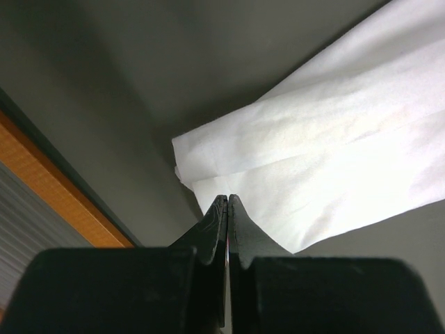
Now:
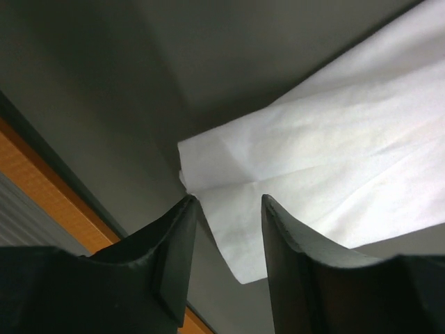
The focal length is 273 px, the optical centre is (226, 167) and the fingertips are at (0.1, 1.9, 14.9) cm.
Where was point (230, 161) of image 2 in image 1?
[218, 153]
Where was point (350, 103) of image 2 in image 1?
[322, 97]
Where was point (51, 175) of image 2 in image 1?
[57, 174]
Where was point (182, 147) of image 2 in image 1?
[176, 143]
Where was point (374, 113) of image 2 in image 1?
[344, 105]
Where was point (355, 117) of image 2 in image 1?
[328, 110]
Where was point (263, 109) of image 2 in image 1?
[248, 106]
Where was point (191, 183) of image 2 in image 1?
[184, 174]
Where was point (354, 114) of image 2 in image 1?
[327, 107]
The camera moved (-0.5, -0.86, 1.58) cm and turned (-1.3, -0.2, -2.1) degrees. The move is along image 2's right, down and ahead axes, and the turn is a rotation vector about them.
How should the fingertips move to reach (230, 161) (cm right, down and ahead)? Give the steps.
In image 1: (218, 153)
Lens distortion: small
Without the rotation = (218, 153) rotated by (1.3, 0.2, 2.1) degrees = (220, 147)
Parallax in y = 147 - 161 = -14 px
Pixels from centre = 147 - 167 = -20 px
Depth = (focal length * move down - pixels from centre * move ahead) / parallax = (273 * (-0.86) - (-20) * 1.58) / (-14) = (-234.78 - (-31.6)) / (-14) = -203.18 / (-14) = 14.5 cm
Right of the camera = (x - centre x) * depth / focal length = (230 - 226) * 14.5 / 273 = 0.2 cm
Down from the camera = (y - centre y) * depth / focal length = (161 - 167) * 14.5 / 273 = -0.3 cm
From the fingertips = (right, down, depth) - fingertips = (0.2, -0.3, 14.5) - (0.1, 1.9, 14.9) = (0.1, -2.2, -0.4) cm
Between the fingers? maybe
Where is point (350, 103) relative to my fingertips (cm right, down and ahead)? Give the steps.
In image 1: (322, 97)
Lens distortion: small
Without the rotation = (322, 97) rotated by (1.3, 0.2, 2.1) degrees = (326, 94)
Parallax in x = 326 - 350 = -24 px
Pixels from centre = 326 - 226 = 100 px
Depth = (focal length * move right - pixels from centre * move ahead) / parallax = (273 * (-0.5) - 100 * 1.58) / (-24) = (-136.5 - 158) / (-24) = -294.5 / (-24) = 12.3 cm
Right of the camera = (x - centre x) * depth / focal length = (350 - 226) * 12.3 / 273 = 5.6 cm
Down from the camera = (y - centre y) * depth / focal length = (103 - 167) * 12.3 / 273 = -2.9 cm
From the fingertips = (right, down, depth) - fingertips = (5.6, -2.9, 12.3) - (0.1, 1.9, 14.9) = (5.5, -4.8, -2.6) cm
Between the fingers? no
